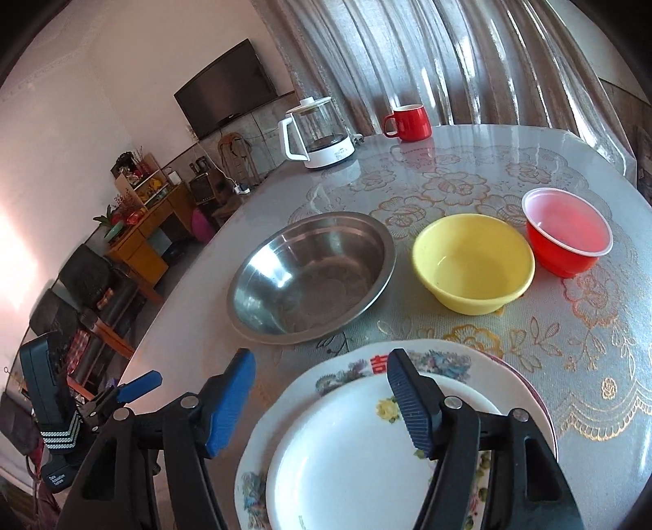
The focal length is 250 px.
(1) So is point x=234, y=92 further from the camera than 0.91m, would you say?
Solution: Yep.
(2) Give me the direct distance from point x=135, y=340 to point x=256, y=176. Roughly is fine.
Solution: roughly 2.0m
(3) Not the pixel distance, the real one: how far is point x=206, y=177 from point x=199, y=204? Roughly is fine.
Solution: I'd say 0.4m.
(4) How far into the scene is point x=199, y=204, counting from the camera? Roughly is fine.
Solution: I'd estimate 2.4m.
(5) Between point x=221, y=407 and point x=234, y=92, how far is it? Roughly is fine.
Solution: I get 2.3m.
(6) Determine the additional camera distance of point x=224, y=111 over point x=221, y=407. Roughly is fine.
Solution: Roughly 1.6m farther from the camera.
(7) Estimate how far from the lens point x=135, y=340 is. Roughly is fine.
Solution: 1.9m.
(8) Compute the depth of point x=206, y=177 in camera coordinates. Roughly is fine.
Solution: It's roughly 2.2m from the lens.
